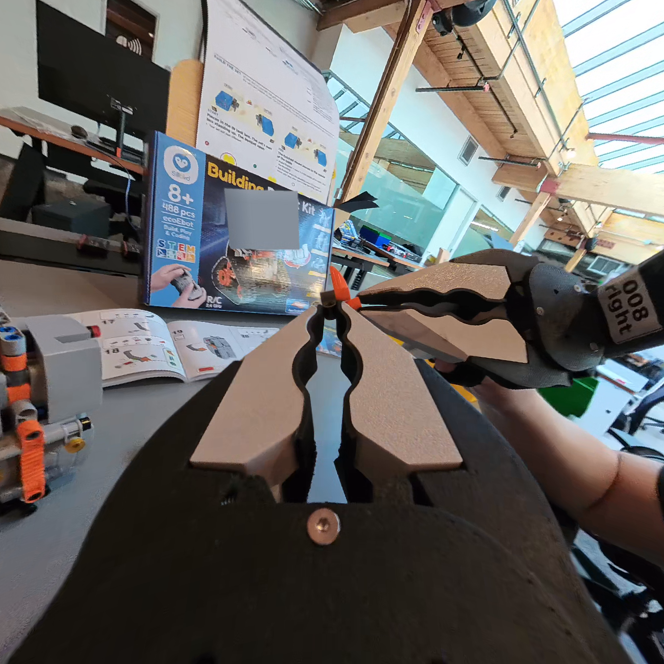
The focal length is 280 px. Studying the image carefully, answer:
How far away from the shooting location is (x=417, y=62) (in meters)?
4.151

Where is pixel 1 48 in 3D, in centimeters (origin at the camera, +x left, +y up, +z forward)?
(311.0, 266.6, 263.0)

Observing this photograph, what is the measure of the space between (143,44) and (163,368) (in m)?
4.706

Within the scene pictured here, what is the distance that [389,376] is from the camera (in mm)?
88

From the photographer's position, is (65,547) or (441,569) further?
(65,547)

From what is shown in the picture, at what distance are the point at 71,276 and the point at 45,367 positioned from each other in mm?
364

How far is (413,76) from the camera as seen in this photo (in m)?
4.266

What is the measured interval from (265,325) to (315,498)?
1.049 feet

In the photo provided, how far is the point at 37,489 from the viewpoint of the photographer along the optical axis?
156mm

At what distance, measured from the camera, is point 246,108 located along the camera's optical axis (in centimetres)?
48.4

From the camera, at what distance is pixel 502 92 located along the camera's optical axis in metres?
4.309

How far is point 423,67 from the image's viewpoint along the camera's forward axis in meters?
4.232

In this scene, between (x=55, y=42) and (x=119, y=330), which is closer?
(x=119, y=330)

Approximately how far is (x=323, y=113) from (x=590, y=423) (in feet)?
3.384

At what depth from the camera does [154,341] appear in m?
0.322

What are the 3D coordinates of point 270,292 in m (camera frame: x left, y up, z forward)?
(0.108, 0.070, 0.495)

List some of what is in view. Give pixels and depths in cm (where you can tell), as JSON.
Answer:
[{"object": "grey table", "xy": [143, 431]}, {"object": "open instruction booklet", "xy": [143, 345], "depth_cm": 30.7}, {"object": "blue kit box", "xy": [207, 238], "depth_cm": 41.2}, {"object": "printed sheet", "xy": [265, 107], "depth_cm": 50.5}]

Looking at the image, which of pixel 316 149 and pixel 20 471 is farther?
pixel 316 149
